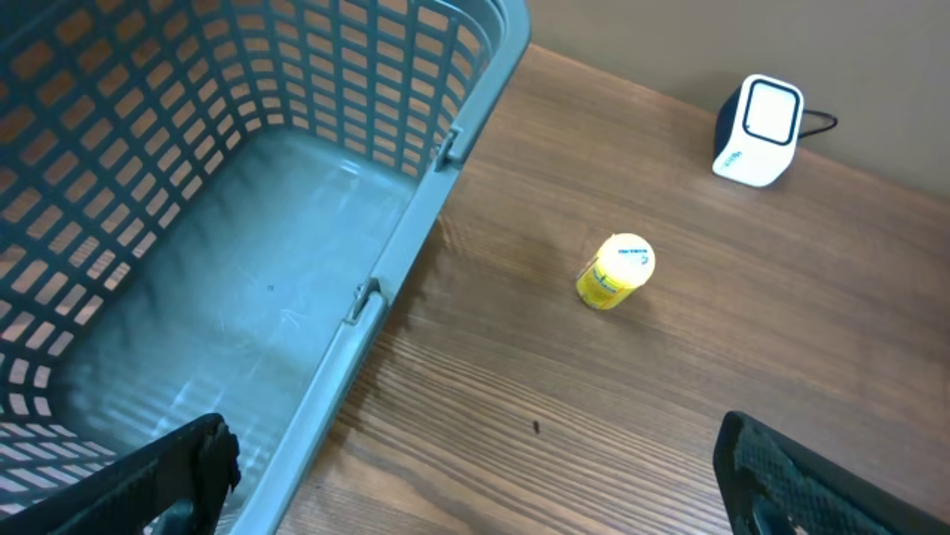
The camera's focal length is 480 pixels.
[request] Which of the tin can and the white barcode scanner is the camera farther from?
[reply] The white barcode scanner
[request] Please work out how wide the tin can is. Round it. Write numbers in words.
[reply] Five centimetres
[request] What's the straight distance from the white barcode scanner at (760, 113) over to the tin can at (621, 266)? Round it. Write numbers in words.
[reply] Thirty-five centimetres
